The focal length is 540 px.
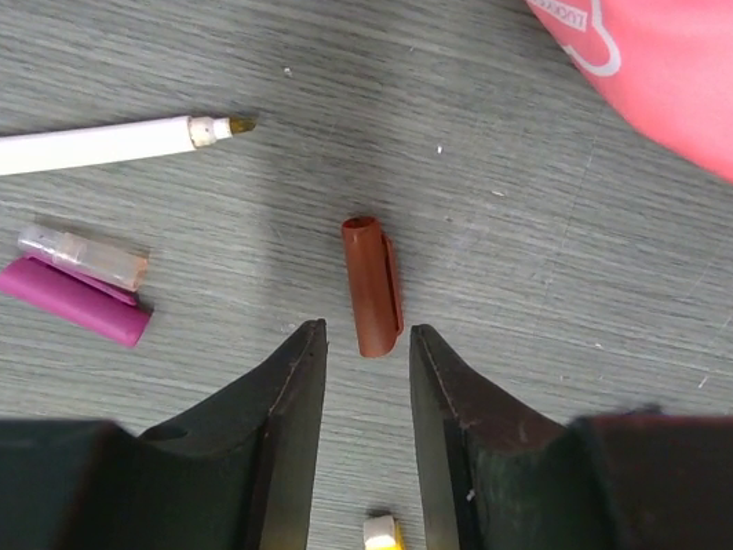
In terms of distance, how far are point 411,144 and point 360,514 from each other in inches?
5.60

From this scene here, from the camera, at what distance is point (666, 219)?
0.521 feet

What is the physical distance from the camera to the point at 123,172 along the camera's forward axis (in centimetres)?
14.8

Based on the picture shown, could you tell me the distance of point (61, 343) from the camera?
171 mm

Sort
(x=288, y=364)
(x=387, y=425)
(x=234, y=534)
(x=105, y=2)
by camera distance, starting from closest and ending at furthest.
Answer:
(x=234, y=534) → (x=288, y=364) → (x=105, y=2) → (x=387, y=425)

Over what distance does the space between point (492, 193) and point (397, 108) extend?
0.037 meters

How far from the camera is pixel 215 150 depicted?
0.481ft

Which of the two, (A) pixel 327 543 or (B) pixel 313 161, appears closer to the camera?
(B) pixel 313 161

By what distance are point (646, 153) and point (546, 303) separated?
5.3cm

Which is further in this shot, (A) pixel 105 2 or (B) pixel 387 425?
(B) pixel 387 425

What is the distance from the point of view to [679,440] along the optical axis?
0.033m

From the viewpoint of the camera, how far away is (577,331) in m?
0.175

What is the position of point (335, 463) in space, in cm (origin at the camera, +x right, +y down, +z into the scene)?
(-1.1, 6.8, 19.7)

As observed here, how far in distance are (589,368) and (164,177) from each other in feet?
0.483

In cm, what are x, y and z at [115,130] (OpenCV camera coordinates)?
(-6.4, -3.7, 13.8)

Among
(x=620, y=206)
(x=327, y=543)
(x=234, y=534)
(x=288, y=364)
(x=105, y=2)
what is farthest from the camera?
(x=327, y=543)

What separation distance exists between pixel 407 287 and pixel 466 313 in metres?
0.021

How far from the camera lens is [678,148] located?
115mm

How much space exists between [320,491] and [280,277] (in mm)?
89

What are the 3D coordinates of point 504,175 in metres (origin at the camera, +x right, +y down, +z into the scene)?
(0.039, -0.028, 0.152)

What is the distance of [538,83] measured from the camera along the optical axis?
5.56 inches

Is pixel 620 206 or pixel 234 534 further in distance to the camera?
pixel 620 206

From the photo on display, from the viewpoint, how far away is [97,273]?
15.3 centimetres
